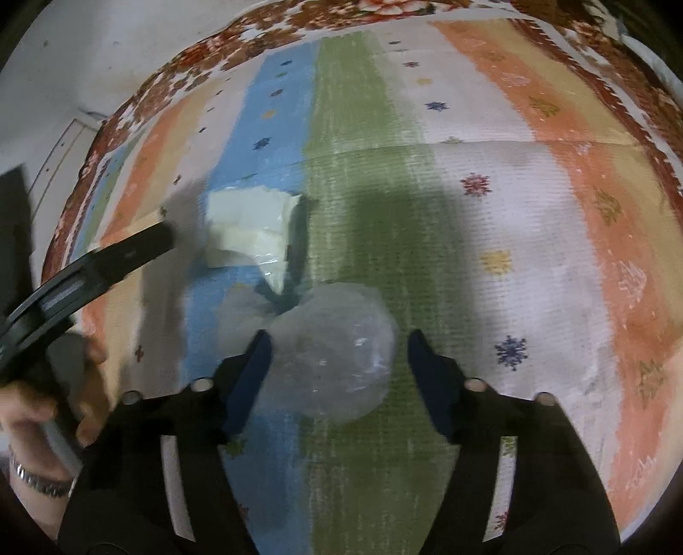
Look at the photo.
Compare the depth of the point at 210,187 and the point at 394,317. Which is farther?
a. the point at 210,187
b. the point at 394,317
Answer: a.
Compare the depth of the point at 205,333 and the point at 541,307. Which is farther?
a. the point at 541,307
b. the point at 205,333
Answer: b.
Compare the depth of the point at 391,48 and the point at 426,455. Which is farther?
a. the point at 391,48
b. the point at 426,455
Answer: a.
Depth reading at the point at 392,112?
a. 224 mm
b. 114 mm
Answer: a.
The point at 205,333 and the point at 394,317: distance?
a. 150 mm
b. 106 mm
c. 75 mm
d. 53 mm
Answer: a.
